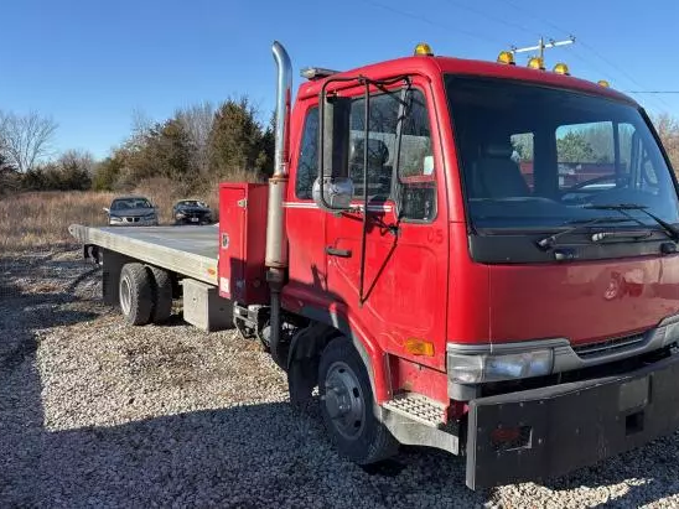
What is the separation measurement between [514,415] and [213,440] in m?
2.35

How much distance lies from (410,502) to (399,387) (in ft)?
2.35

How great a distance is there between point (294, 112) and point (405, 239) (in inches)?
61.1

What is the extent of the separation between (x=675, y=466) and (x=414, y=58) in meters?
3.09

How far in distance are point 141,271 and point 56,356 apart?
4.68ft

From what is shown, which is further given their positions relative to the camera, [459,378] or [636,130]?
[636,130]

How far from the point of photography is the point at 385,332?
11.0 feet

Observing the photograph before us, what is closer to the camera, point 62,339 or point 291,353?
point 291,353

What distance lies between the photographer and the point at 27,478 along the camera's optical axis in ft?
12.3

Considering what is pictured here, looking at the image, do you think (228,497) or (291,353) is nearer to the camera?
(228,497)

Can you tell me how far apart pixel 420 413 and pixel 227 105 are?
4049cm

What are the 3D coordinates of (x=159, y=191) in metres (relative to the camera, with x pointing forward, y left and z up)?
(40.19, 11.88, 4.17)

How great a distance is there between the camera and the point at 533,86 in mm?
3424

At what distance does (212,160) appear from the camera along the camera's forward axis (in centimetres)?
4154

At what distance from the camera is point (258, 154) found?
4043cm

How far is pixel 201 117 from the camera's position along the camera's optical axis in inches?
1789

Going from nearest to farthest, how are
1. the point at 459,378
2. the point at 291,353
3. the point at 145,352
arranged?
1. the point at 459,378
2. the point at 291,353
3. the point at 145,352

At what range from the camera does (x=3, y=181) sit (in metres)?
38.3

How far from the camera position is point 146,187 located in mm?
41660

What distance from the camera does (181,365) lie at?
6.09m

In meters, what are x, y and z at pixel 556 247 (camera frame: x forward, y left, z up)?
(2.93, -1.04, 0.04)

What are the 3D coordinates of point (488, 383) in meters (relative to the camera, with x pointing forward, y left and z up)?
(2.98, -0.73, -0.63)

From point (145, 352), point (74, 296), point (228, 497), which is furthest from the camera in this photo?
point (74, 296)
